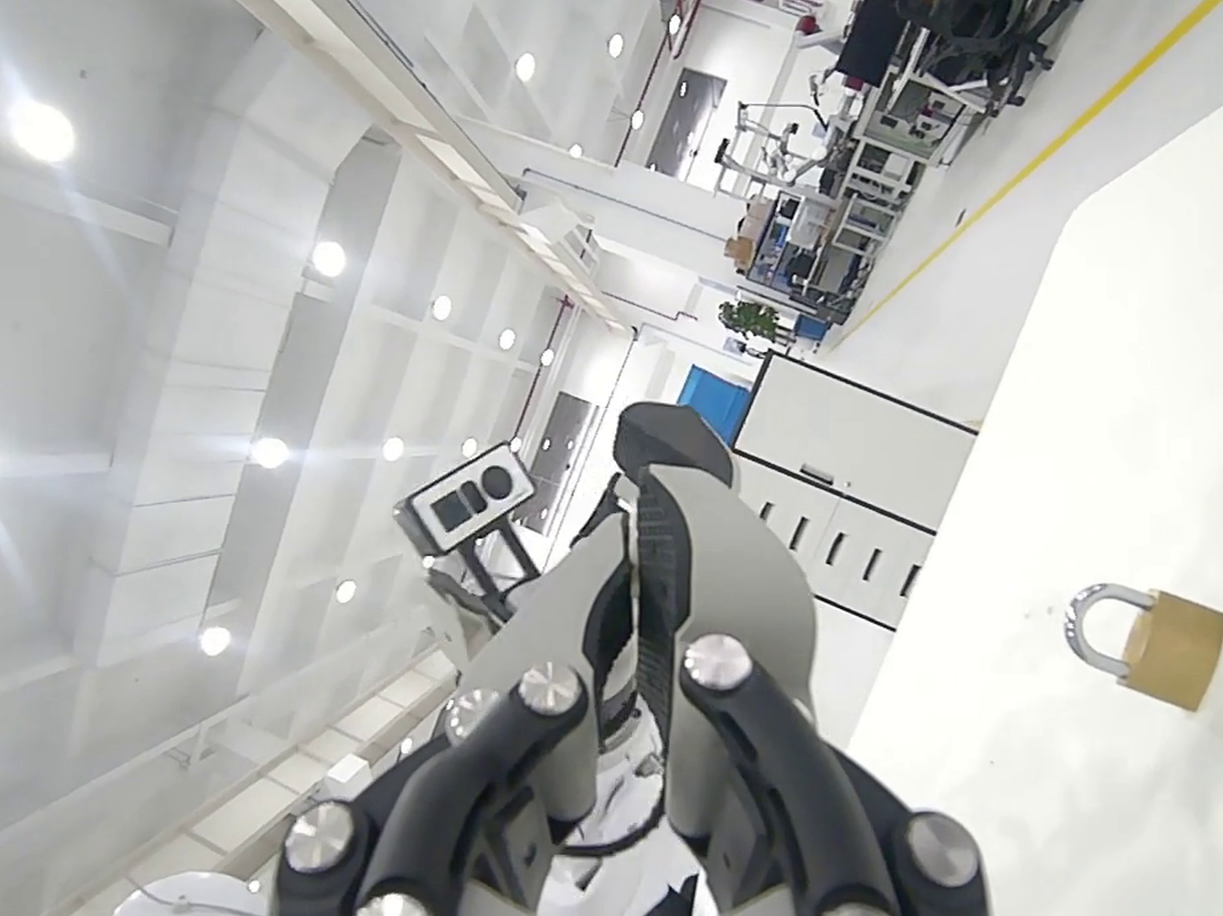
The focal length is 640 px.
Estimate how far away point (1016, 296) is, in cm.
254.1
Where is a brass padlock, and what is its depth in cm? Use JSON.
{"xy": [1172, 650], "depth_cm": 25.8}
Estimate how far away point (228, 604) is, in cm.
416.1
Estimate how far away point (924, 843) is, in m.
0.069
